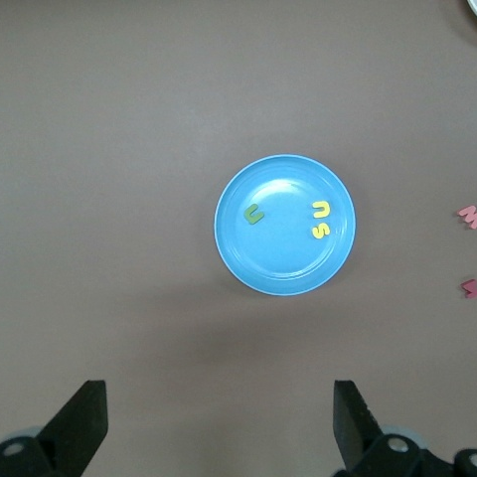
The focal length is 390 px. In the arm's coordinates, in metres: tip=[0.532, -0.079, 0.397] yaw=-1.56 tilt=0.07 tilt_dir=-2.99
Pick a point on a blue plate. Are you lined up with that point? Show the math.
Blue plate: pixel (285, 213)
Spot straight below the gripper: (235, 242)
Gap right in the image ≈ 0.072 m
Gap up in the image ≈ 0.040 m
Image right, in the arm's axes = (cos(yaw), sin(yaw)) = (cos(-1.56), sin(-1.56)) = (0.011, -1.000)
Image up, in the arm's axes = (-sin(yaw), cos(yaw)) = (1.000, 0.011)
Move = gap right · image right + gap up · image up = 0.072 · (0.011, -1.000) + 0.040 · (1.000, 0.011) = (0.041, -0.072) m
Goal = tip + move = (0.532, -0.079) + (0.041, -0.072) = (0.573, -0.151) m
Distance to move = √(0.041² + (-0.072)²) = 0.083 m
Lined up (within 0.02 m)? 0.083 ≥ 0.02, so no
